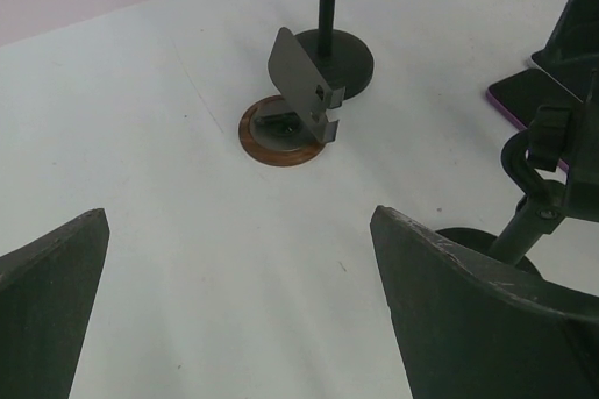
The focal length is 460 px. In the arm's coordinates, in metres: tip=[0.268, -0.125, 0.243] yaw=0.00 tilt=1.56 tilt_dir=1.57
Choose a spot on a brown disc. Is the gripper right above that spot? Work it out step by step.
Brown disc: at (272, 157)
Spot straight below the gripper: (276, 377)
Gap right in the image ≈ 0.005 m
Gap up in the image ≈ 0.198 m
Image right, in the arm's axes = (cos(yaw), sin(yaw)) = (cos(0.00), sin(0.00)) = (1.000, 0.000)
Image up, in the arm's axes = (-sin(yaw), cos(yaw)) = (0.000, 1.000)
Move = gap right × image right + gap up × image up = 0.005 × (1.000, 0.000) + 0.198 × (0.000, 1.000) = (0.005, 0.198) m
Target = tip + move = (0.268, -0.125) + (0.005, 0.198) = (0.273, 0.073) m
Distance to move = √(0.005² + 0.198²) = 0.198 m
Lined up (within 0.02 m)? 0.198 ≥ 0.02, so no
